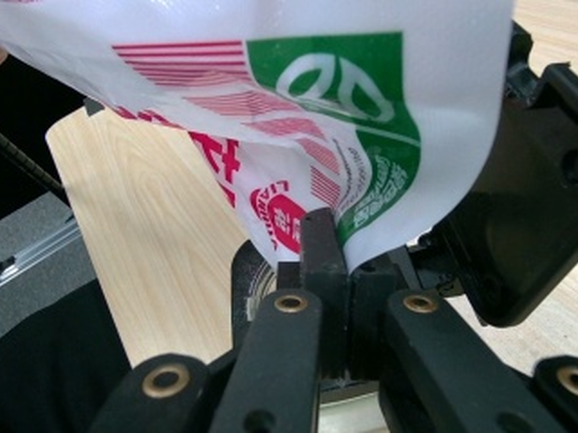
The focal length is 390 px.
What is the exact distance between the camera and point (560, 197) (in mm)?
79

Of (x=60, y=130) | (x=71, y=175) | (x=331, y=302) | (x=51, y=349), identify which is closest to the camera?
(x=331, y=302)

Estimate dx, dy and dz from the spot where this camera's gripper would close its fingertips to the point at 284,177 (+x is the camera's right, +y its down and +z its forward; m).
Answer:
(-0.013, -0.021, 0.012)

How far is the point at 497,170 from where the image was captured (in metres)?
0.102

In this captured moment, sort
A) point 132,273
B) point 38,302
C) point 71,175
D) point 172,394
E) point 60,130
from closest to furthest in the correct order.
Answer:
point 172,394 → point 132,273 → point 71,175 → point 60,130 → point 38,302

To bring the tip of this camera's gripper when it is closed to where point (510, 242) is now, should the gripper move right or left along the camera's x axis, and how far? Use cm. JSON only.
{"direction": "right", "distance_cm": 4.6}

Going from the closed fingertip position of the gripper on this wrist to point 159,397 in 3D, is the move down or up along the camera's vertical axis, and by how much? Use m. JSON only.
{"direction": "down", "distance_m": 0.017}

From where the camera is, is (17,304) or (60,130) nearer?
(60,130)

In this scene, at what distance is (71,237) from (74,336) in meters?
1.031

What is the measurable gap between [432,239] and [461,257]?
1.5 centimetres

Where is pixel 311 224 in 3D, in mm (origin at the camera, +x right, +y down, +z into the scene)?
(6, 2, 100)

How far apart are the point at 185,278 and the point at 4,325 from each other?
3.794 ft

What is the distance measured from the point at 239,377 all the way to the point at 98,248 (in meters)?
0.301

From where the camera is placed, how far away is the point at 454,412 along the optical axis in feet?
0.163

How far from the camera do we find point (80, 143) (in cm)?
42.5

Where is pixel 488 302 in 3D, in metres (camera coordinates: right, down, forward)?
(0.060, 0.026, 0.115)

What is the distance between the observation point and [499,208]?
0.342 ft

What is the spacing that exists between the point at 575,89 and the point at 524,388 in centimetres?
5.5

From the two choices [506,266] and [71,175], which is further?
[71,175]

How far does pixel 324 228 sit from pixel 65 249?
53.38 inches

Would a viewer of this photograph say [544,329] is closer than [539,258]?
No

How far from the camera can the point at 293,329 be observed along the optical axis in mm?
67

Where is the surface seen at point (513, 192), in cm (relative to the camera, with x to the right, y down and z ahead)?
(5.6, -0.6, 9.6)

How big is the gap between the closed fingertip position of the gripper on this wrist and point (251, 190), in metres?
0.050

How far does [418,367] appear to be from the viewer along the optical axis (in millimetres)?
61

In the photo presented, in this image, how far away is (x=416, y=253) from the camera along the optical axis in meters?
0.146

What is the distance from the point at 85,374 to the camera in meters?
0.342
